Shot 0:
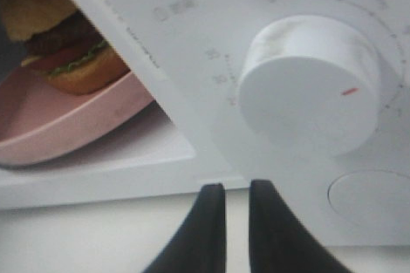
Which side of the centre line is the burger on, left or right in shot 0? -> Left
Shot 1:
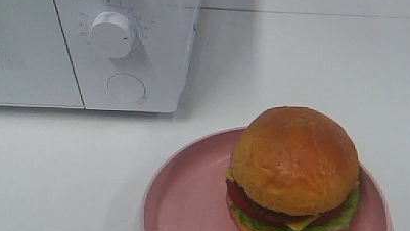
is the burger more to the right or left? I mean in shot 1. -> Right
